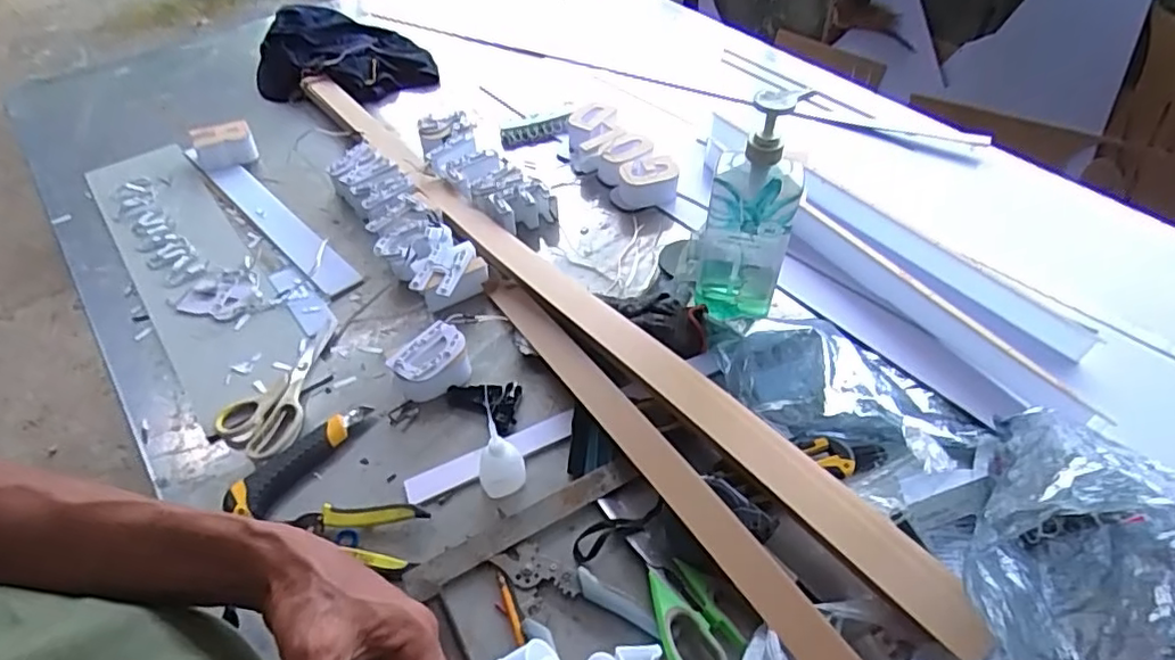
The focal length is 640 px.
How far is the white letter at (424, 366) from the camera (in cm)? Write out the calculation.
Edges: (393, 379), (466, 344)
Real span: about 9.1 cm
Apparent span = sqrt((466 - 393)^2 + (379 - 344)^2) = 81 px
Depth = focal length * real span / apparent span = 640 * 9.1 / 81 = 71.9 cm
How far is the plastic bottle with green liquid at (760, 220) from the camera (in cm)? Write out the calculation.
Edges: (781, 90), (725, 321)
Real span: about 25.8 cm
Apparent span = sqrt((781 - 725)^2 + (321 - 90)^2) = 238 px
Depth = focal length * real span / apparent span = 640 * 25.8 / 238 = 69.4 cm
